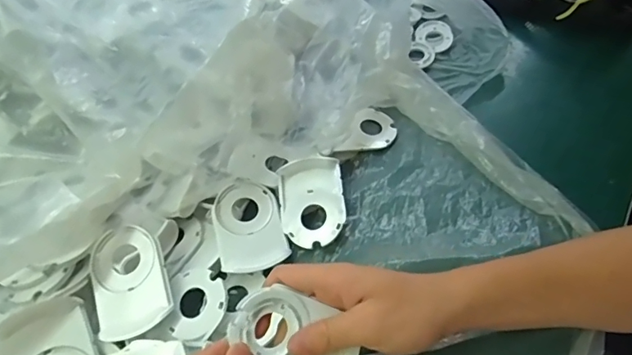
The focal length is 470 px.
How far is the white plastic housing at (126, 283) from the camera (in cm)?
37.3
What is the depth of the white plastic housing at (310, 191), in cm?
41.6
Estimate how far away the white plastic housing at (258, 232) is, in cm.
40.9
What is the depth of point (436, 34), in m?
0.574
